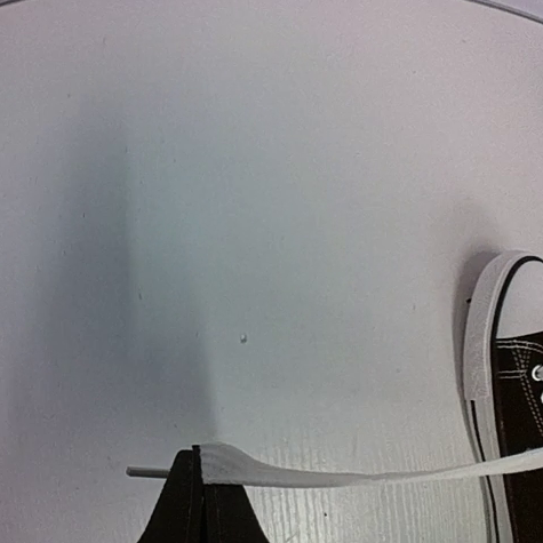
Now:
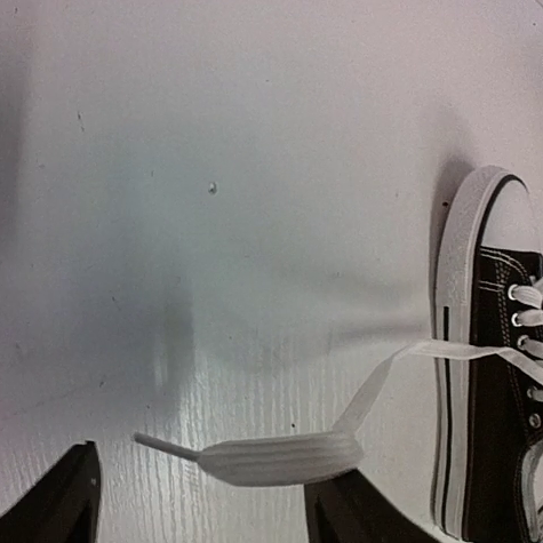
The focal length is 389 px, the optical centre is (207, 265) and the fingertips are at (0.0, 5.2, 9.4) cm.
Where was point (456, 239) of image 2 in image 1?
[473, 336]
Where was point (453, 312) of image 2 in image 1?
[478, 404]
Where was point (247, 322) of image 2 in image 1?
[278, 437]
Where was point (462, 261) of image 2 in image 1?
[480, 356]
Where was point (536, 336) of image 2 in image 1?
out of view
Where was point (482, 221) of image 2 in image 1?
[496, 314]
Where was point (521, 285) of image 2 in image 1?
out of view
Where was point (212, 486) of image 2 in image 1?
out of view
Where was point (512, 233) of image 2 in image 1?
[530, 317]
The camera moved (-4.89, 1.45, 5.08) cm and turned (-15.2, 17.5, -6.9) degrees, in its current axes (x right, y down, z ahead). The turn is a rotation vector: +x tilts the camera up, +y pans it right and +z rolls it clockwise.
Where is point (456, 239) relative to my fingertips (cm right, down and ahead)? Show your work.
Match in image 1: (473, 336)
Lens distortion: noticeable, but triangulation still works here
With the camera's turn undone = (473, 336) rotated by (15.2, -17.5, 6.9) degrees = (319, 249)
Disparity in x = 319 - 456 = -137 px
Pixels from centre = 319 - 207 = 112 px
Depth = (focal length × move right - pixels from centre × move ahead) / disparity = (389 × (-4.89) - 112 × 5.08) / (-137) = (-1902.21 - 568.96) / (-137) = -2471.17 / (-137) = 18.0 cm
Right of the camera ≈ 13.4 cm
Down from the camera ≈ -1.4 cm
Offset = (right, down, depth) - fingertips = (13.4, -1.4, 18.0) - (0.0, 5.2, 9.4) = (13.4, -6.6, 8.6) cm
If I closed now, would that point be between the fingertips? no
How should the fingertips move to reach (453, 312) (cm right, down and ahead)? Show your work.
Match in image 1: (478, 404)
Lens distortion: too large to triangulate
Depth ≈ 18.8 cm
Right of the camera ≈ 13.8 cm
Down from the camera ≈ 2.7 cm
Offset = (right, down, depth) - fingertips = (13.8, 2.7, 18.8) - (0.0, 5.2, 9.4) = (13.8, -2.5, 9.4) cm
If I closed now, would that point be between the fingertips? no
